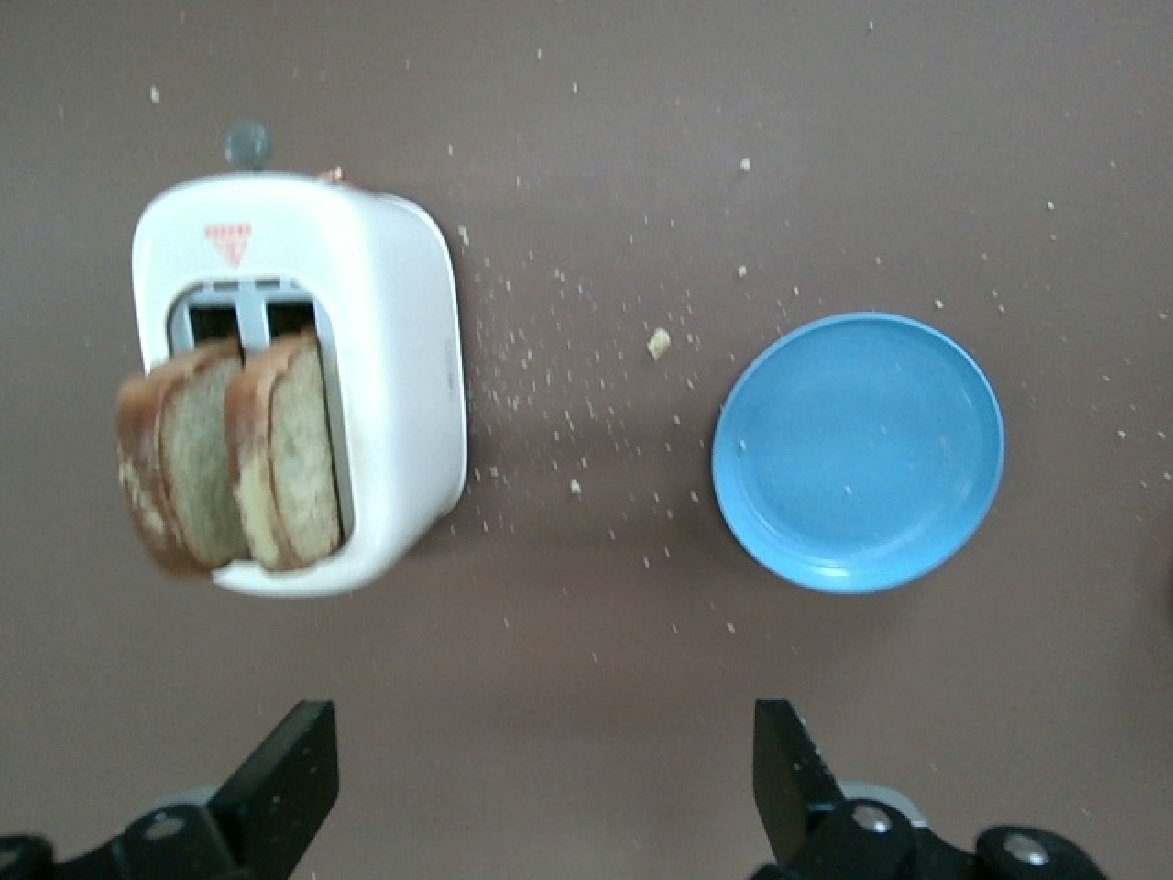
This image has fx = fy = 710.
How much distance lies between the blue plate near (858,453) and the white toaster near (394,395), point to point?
32.3 cm.
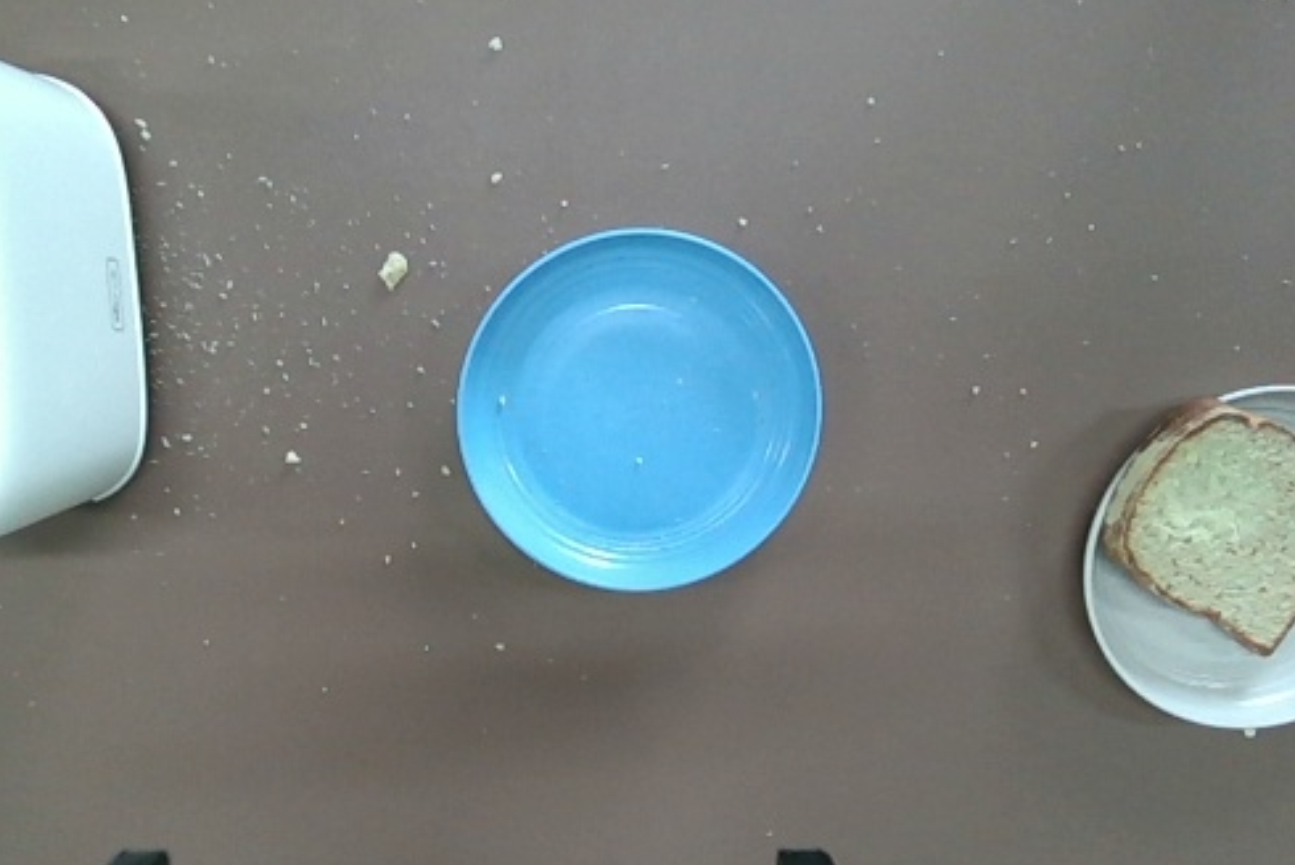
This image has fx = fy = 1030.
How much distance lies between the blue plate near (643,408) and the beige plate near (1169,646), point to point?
33.7 cm.
